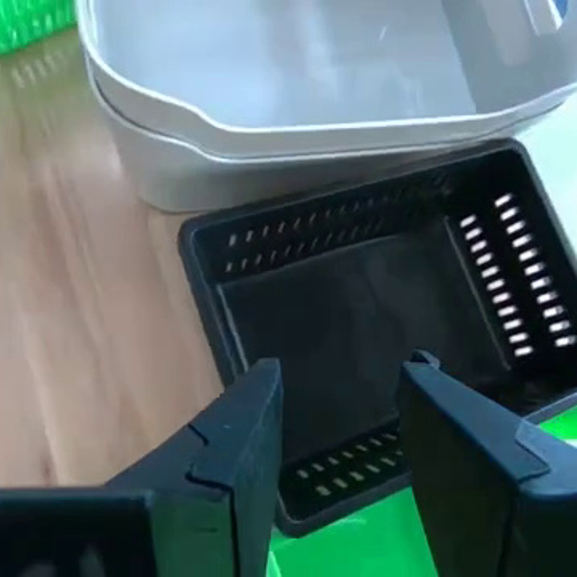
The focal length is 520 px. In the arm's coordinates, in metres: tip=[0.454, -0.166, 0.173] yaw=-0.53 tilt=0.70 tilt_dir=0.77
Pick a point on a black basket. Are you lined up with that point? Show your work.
Black basket: pixel (395, 327)
Going straight down, the gripper lands at: (235, 427)
Gap right in the picture ≈ 0.093 m
Gap up in the picture ≈ 0.058 m
Picture right, in the arm's axes = (cos(yaw), sin(yaw)) = (cos(-0.53), sin(-0.53)) = (0.863, -0.506)
Picture up, in the arm's axes = (-sin(yaw), cos(yaw)) = (0.506, 0.863)
Move = gap right · picture right + gap up · picture up = 0.093 · (0.863, -0.506) + 0.058 · (0.506, 0.863) = (0.110, 0.003) m
Target = tip + move = (0.454, -0.166) + (0.110, 0.003) = (0.564, -0.163) m
Distance to move = √(0.110² + 0.003²) = 0.110 m
Lined up (within 0.02 m)? 0.110 ≥ 0.02, so no
